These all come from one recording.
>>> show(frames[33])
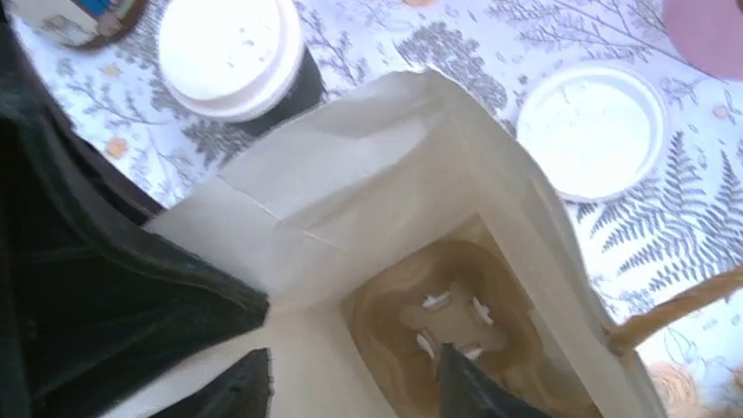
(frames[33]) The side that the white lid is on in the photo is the right.
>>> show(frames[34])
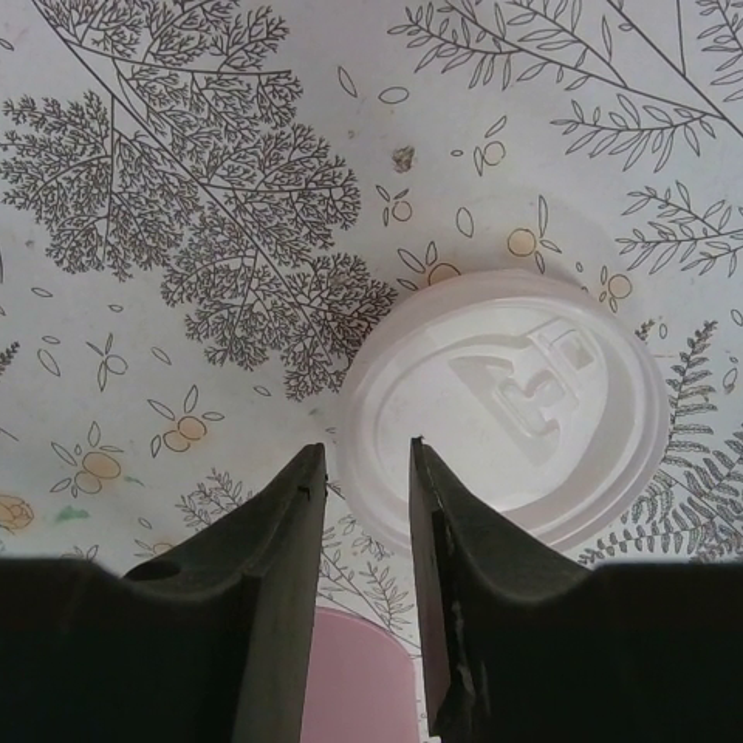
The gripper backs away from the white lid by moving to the left.
